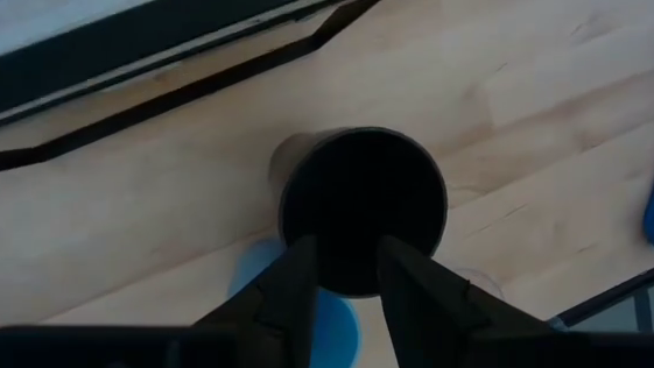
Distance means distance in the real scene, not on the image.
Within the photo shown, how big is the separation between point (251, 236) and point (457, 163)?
17.7 cm

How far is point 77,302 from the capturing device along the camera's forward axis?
0.264 m

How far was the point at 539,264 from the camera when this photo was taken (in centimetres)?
35.4

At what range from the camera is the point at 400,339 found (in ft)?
0.285

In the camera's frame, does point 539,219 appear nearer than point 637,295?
Yes

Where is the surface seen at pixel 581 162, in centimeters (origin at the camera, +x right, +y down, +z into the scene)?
(22.7, -1.9, 34.3)

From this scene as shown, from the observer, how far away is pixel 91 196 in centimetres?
25.3

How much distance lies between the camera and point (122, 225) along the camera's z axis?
0.858ft

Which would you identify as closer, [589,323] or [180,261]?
[180,261]

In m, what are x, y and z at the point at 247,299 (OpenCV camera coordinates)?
(-0.014, 0.021, 0.066)

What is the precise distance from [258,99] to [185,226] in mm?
106

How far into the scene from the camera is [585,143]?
340 millimetres

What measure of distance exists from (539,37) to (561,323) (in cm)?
27.0

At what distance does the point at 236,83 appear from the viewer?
261 mm

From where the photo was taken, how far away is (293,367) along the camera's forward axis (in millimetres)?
64

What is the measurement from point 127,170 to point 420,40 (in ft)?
0.762

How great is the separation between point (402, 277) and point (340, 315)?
139 mm

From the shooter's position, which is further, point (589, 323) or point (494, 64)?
point (589, 323)

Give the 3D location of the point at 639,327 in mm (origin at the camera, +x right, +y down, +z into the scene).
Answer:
(322, 149, 395)

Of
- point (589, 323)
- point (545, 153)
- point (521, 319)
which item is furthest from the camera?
point (589, 323)

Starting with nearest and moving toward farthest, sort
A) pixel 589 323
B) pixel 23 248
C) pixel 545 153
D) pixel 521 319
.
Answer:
pixel 521 319
pixel 23 248
pixel 545 153
pixel 589 323

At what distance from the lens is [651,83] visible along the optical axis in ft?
1.130

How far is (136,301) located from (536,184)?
343 mm
